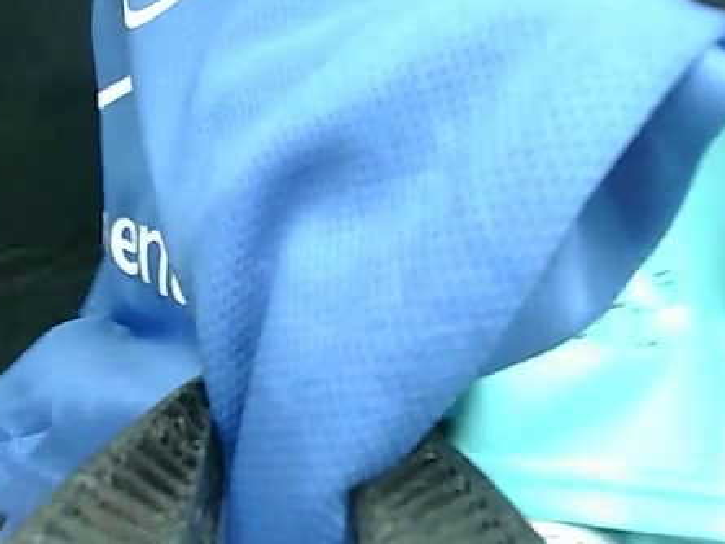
Kindly provide the distance between the surface at column 426, row 535 and the surface at column 414, row 482.
=> 1.0 cm
How far is the surface at column 414, row 482 from me, looking through this camera?
=> 9.9 cm
Depth of the surface at column 369, row 507 from the viewer?
=> 9.5 cm
